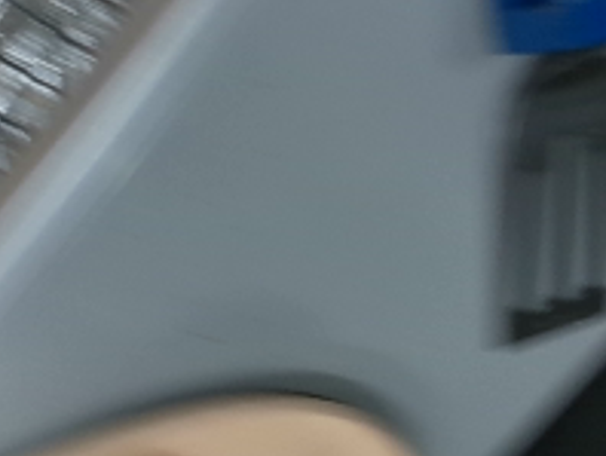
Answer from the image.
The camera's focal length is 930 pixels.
> Report the depth value at point column 359, row 185. I need it in m.
0.252 metres
> From the camera, how far is point column 325, row 280? I need it in m.
0.263 metres
> Is the separation between point column 448, row 172 and the camera under 0.4 metres? (yes/no)
yes
> Tell me how far into the scene point column 96, row 215 sits, measured from the camera. I need it in m.
0.235 metres
